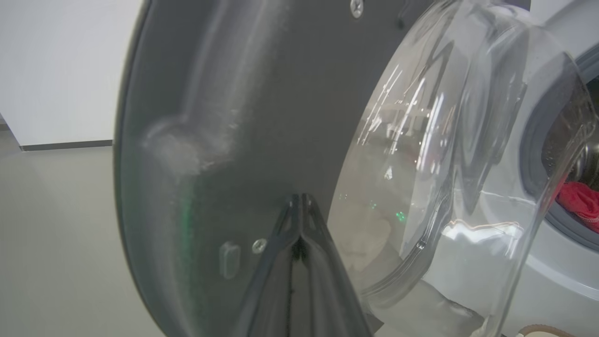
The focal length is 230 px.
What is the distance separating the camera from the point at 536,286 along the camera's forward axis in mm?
386

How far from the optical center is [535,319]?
1.327 feet

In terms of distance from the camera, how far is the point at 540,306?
0.39m

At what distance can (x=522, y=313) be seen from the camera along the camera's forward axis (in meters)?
0.42

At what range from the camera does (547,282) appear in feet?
1.22

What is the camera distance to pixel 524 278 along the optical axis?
1.303 ft

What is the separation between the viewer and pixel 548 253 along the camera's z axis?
1.209 feet

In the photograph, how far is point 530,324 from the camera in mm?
414

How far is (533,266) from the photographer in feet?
1.25
